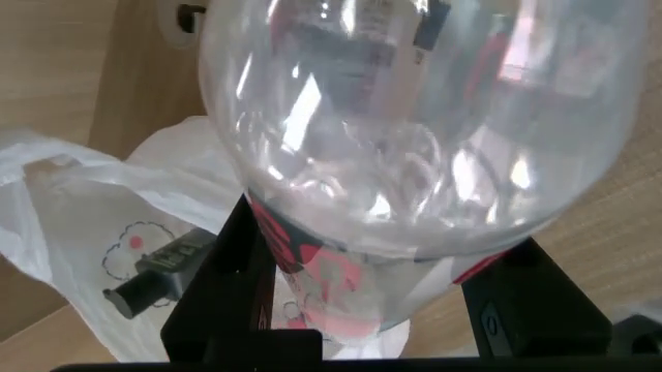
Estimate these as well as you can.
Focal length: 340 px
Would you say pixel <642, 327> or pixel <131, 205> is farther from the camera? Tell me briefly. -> Looks like pixel <131, 205>.
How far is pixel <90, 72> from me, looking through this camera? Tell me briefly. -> 387 mm from the camera.
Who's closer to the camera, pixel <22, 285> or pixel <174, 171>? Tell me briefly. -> That would be pixel <174, 171>.
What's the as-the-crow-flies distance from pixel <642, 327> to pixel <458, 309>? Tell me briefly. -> Approximately 109 mm.
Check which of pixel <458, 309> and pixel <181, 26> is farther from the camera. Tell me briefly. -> Pixel <181, 26> is more distant.
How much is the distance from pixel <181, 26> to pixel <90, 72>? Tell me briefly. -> That's roughly 159 mm.
